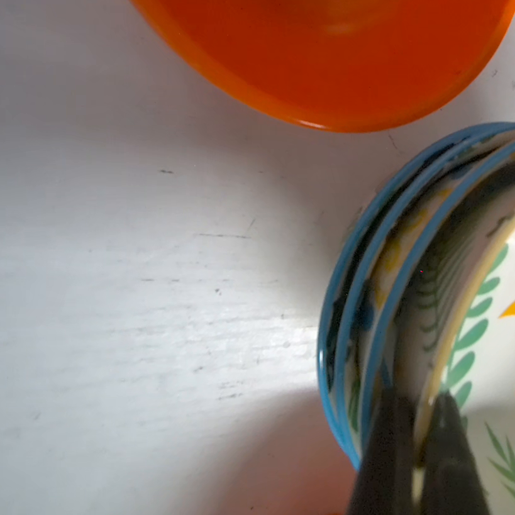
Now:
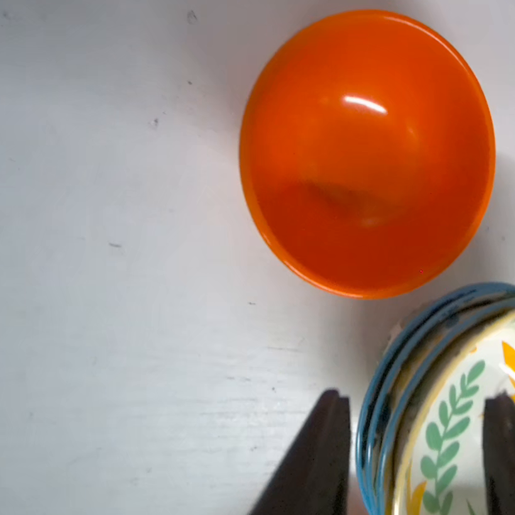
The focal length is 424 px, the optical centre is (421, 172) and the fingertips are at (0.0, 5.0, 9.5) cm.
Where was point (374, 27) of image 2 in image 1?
out of view
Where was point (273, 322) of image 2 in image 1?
[206, 199]
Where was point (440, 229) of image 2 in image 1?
[447, 32]
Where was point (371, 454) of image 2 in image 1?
[342, 370]
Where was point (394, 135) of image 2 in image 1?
out of view
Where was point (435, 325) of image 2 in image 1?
[437, 177]
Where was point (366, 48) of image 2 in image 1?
out of view
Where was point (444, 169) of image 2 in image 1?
out of view
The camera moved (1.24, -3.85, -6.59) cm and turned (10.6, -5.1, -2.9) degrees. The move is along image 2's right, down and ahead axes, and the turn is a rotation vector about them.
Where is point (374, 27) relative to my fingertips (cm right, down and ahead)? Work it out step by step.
Same point in image 1: out of view, so can't triangulate
Estimated depth ~ 17.4 cm
Right of the camera ~ -1.9 cm
Down from the camera ~ -5.6 cm
From the fingertips = (right, down, depth) - fingertips = (-1.9, -5.6, 17.4) - (0.0, 5.0, 9.5) = (-1.9, -10.6, 7.9) cm
Is that point where the fingertips would close? no
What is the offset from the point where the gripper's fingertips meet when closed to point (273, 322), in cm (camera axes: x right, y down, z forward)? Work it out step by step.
Same point in image 1: (206, 199)
Lens distortion: small, but non-square pixels can throw off triangulation
Estimated depth ~ 21.3 cm
Right of the camera ~ -7.4 cm
Down from the camera ~ 7.0 cm
From the fingertips = (right, down, depth) - fingertips = (-7.4, 7.0, 21.3) - (0.0, 5.0, 9.5) = (-7.4, 2.0, 11.8) cm
Is that point where the fingertips would close? no
